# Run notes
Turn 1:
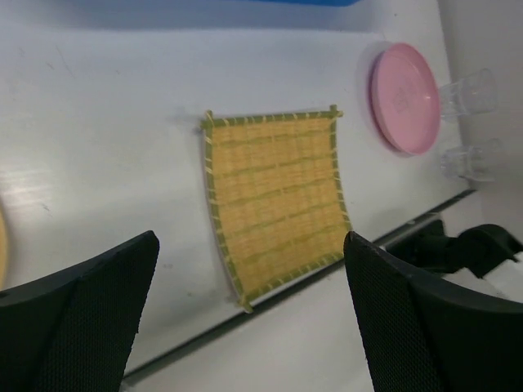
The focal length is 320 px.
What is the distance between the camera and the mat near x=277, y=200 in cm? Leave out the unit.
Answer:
41
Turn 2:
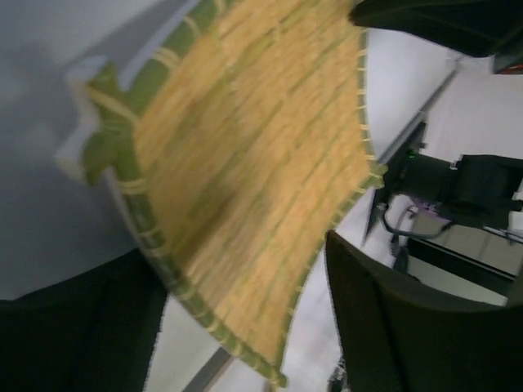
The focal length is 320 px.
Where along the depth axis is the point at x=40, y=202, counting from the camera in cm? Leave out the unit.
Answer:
10
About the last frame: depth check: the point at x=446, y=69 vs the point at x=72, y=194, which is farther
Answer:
point at x=446, y=69
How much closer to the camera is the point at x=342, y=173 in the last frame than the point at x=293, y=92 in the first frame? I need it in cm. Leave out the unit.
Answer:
17
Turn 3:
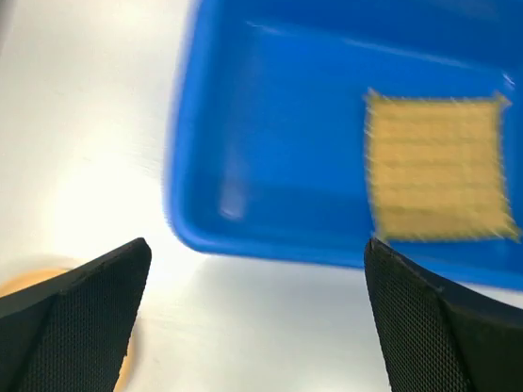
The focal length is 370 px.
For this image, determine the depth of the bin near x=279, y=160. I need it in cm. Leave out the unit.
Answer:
52
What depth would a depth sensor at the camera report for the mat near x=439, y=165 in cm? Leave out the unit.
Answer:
53
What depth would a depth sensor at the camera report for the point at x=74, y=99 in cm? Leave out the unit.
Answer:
51
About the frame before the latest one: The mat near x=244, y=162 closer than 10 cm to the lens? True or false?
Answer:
False
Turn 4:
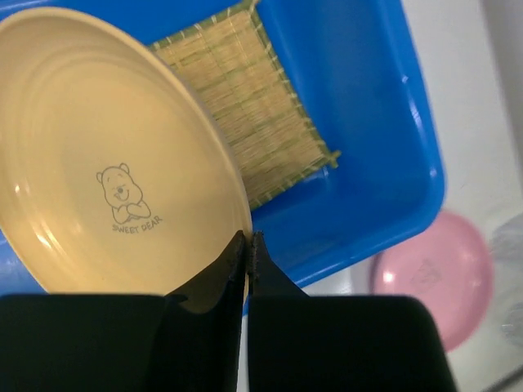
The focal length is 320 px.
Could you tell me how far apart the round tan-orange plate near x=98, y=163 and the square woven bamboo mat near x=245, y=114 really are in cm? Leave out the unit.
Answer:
23
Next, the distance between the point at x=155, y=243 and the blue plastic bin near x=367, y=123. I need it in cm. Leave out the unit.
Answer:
25
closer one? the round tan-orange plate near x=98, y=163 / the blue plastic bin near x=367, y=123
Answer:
round tan-orange plate
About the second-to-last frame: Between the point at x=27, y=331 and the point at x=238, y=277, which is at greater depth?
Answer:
point at x=238, y=277
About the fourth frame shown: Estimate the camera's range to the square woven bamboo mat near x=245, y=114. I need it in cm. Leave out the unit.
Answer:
37
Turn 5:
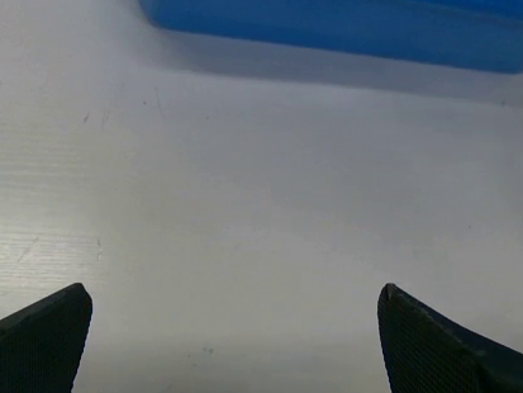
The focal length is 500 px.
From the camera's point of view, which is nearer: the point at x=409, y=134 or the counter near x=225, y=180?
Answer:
counter near x=225, y=180
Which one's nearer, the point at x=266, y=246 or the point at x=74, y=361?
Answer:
point at x=74, y=361
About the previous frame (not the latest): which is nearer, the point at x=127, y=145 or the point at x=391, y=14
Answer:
point at x=127, y=145
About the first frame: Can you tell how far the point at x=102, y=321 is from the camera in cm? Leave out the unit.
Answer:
10
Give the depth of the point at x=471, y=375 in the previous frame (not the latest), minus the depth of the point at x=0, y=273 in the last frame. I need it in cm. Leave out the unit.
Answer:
13
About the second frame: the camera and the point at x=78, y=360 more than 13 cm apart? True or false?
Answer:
False
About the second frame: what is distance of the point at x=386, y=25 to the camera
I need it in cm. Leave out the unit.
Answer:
20
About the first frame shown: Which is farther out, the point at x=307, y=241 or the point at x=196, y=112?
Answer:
point at x=307, y=241
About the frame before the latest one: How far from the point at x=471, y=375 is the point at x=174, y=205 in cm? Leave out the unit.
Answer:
56
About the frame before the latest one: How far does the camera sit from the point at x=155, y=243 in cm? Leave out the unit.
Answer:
17
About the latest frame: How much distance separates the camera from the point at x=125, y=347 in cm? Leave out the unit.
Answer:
37
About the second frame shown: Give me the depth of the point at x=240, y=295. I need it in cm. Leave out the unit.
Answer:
19
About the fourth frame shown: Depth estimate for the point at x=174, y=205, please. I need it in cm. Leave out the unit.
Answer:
16
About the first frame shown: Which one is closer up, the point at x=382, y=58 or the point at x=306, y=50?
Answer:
point at x=306, y=50
